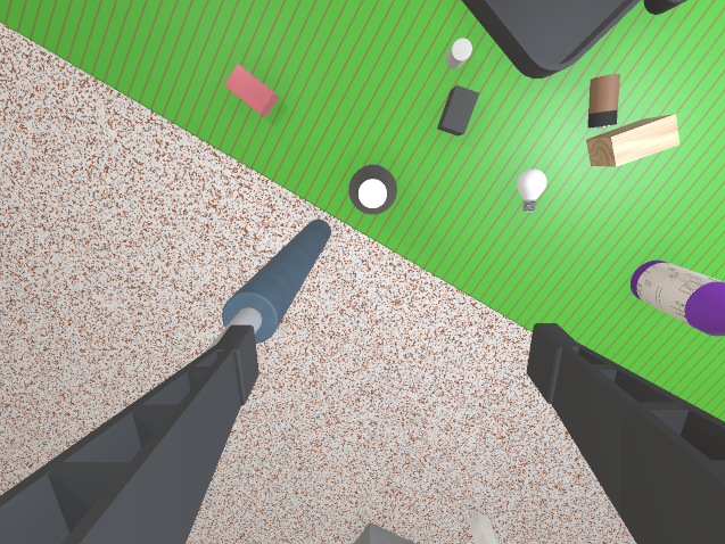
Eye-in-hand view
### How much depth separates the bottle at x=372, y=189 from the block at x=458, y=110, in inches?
About 3.6 inches.

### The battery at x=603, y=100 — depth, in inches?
About 18.9 inches.

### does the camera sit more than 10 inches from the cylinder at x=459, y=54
yes

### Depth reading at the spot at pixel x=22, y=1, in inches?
Roughly 19.5 inches.

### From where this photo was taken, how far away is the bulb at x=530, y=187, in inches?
The bulb at x=530, y=187 sits about 20.0 inches away.

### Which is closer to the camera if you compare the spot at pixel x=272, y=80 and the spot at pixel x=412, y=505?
The spot at pixel x=272, y=80 sits closer.

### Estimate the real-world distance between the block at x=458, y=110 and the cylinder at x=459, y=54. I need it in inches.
Just about 2.5 inches.

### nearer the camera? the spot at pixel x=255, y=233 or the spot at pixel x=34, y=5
Pretty sure it's the spot at pixel x=34, y=5.

